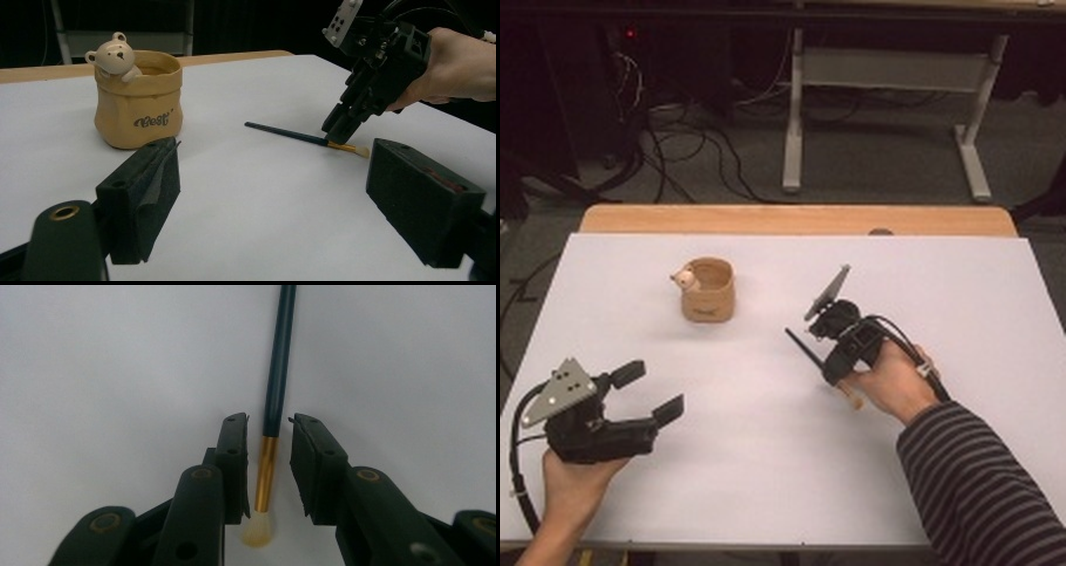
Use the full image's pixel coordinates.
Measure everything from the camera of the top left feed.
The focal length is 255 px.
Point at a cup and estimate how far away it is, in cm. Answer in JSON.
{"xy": [139, 106], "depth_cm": 22.9}
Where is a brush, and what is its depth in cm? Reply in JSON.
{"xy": [286, 133], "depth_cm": 32.8}
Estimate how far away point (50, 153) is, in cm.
22.8
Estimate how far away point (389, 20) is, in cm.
23.7
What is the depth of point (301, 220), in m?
0.219
